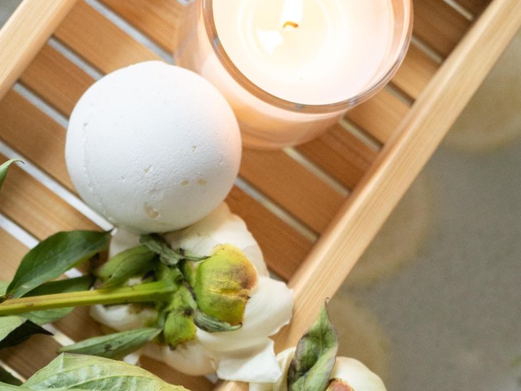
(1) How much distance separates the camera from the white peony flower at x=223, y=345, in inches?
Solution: 14.7 inches.
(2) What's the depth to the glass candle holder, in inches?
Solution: 15.8 inches.
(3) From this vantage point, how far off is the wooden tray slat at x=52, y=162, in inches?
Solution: 16.8 inches.
